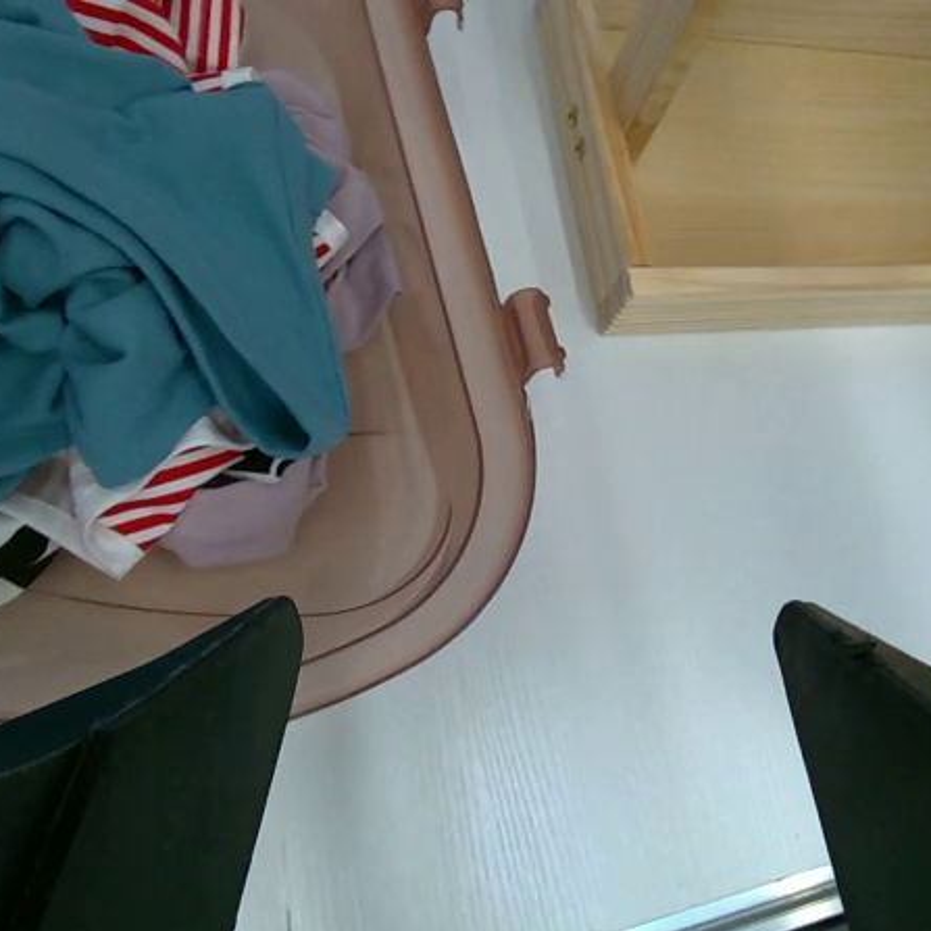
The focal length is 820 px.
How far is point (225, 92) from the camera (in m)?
0.304
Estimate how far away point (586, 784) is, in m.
0.406
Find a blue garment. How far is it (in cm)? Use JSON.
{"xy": [101, 269], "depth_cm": 26.9}
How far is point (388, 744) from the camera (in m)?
0.384
